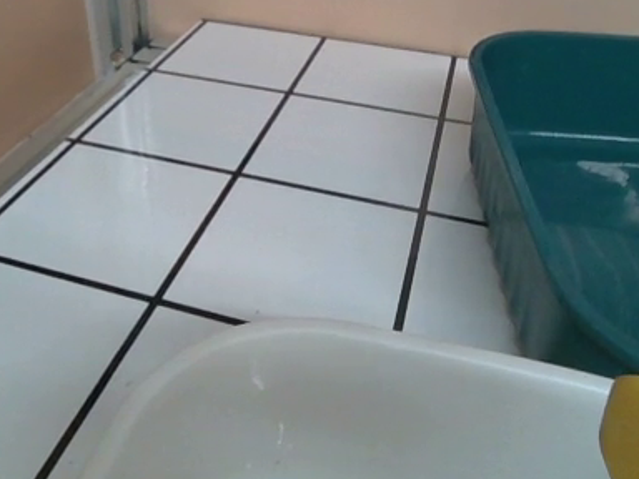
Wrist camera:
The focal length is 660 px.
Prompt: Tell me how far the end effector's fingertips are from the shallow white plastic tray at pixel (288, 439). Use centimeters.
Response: 12.4cm

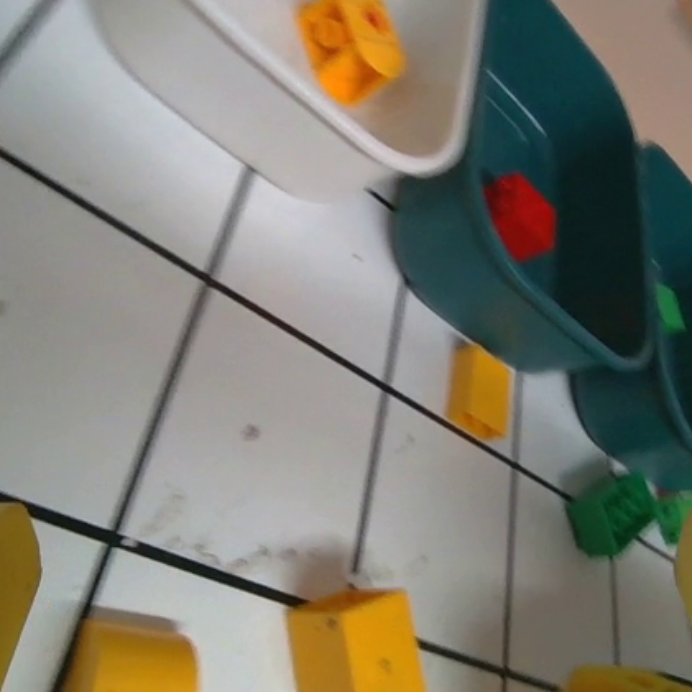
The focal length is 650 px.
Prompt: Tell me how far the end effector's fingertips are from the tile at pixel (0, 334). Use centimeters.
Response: 15.1cm

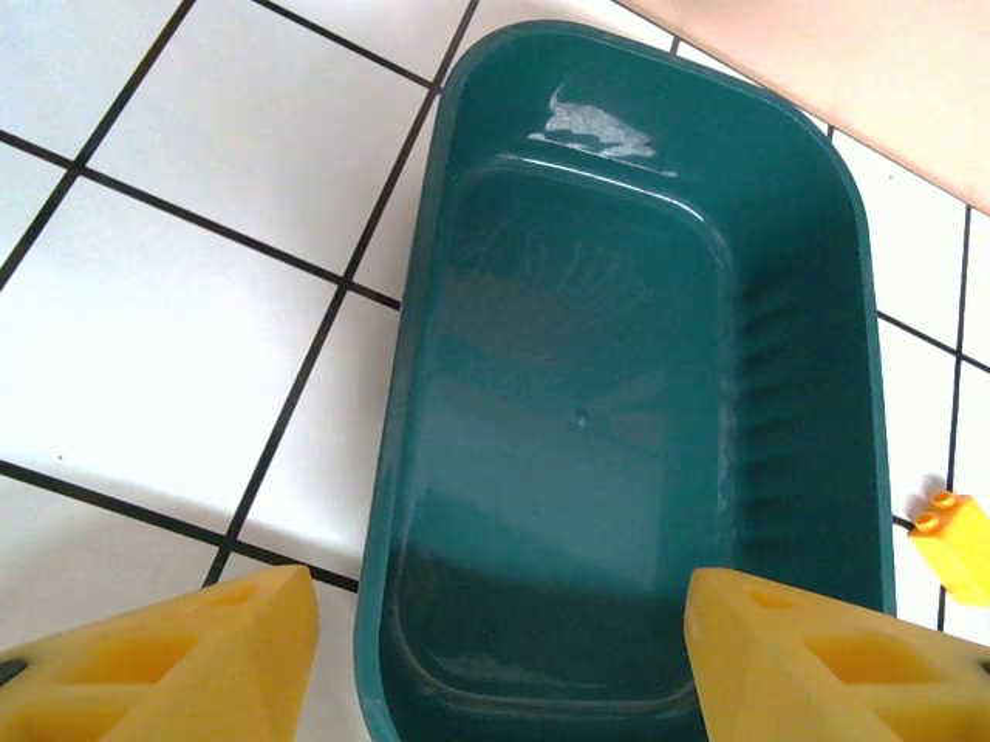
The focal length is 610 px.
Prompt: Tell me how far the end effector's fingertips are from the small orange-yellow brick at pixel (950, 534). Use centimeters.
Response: 27.7cm

